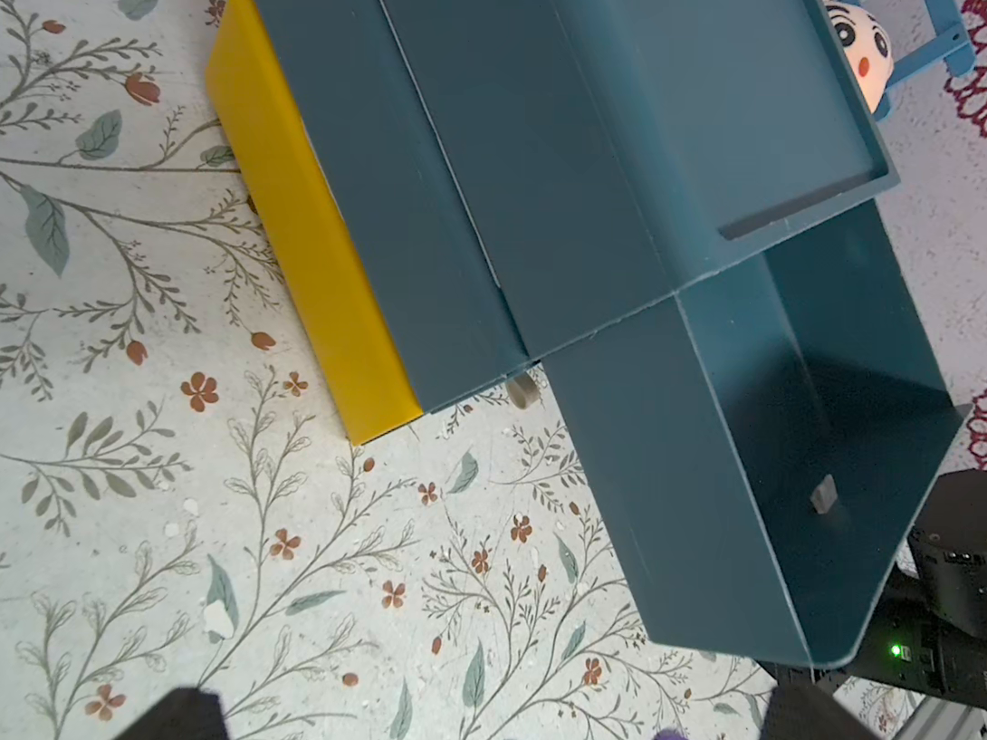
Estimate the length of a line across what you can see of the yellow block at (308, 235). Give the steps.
Actual span ≈ 19.1 cm
Opposite edges: (221, 24), (388, 430)
Span in pixels = √((388 - 221)² + (430 - 24)²) = 439 px
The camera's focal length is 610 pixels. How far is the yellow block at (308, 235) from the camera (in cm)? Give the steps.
Depth = focal length · actual span / span in pixels = 610 · 19.1 / 439 = 26.5 cm
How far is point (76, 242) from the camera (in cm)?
27.1
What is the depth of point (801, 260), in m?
0.31
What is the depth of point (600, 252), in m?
0.17
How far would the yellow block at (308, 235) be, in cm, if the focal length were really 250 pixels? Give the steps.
Depth = focal length · actual span / span in pixels = 250 · 19.1 / 439 = 10.9 cm
